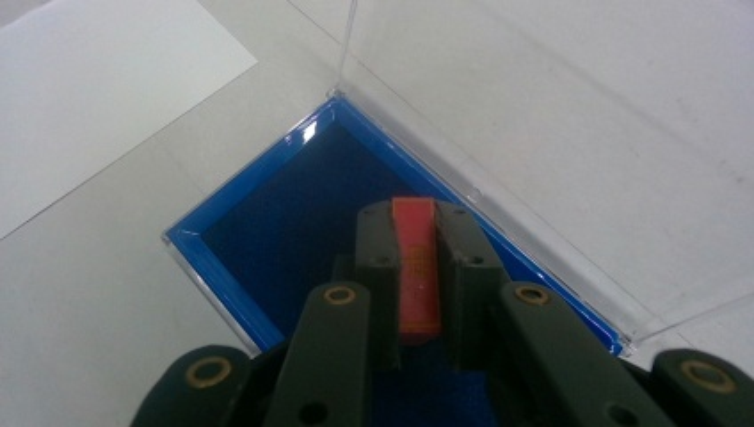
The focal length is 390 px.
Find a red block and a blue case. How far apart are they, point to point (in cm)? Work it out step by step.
Red block: at (413, 267), depth ≈ 9.3 cm
Blue case: at (269, 214), depth ≈ 13.7 cm
Difference in the image plane ≈ 4.9 cm
Depth difference = 13.7 − 9.3 = 4.4 cm
Distance = √(difference in the image plane² + depth difference²) = √(4.9² + 4.4²) = 6.6 cm
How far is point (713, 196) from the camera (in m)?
0.153
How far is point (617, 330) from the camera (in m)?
0.137
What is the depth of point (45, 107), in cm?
17.4
